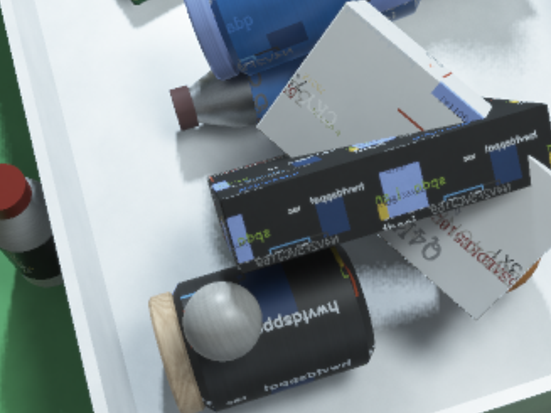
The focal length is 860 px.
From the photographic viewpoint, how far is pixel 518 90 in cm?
63.5

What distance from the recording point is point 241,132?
24.65 inches

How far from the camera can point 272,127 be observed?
50.4 cm

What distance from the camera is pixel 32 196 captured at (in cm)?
50.8

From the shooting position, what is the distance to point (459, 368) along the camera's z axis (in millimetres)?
549

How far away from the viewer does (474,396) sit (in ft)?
1.777

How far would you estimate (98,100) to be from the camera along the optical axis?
2.102 feet

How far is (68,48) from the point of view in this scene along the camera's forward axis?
661 millimetres

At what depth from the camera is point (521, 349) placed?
1.816 feet
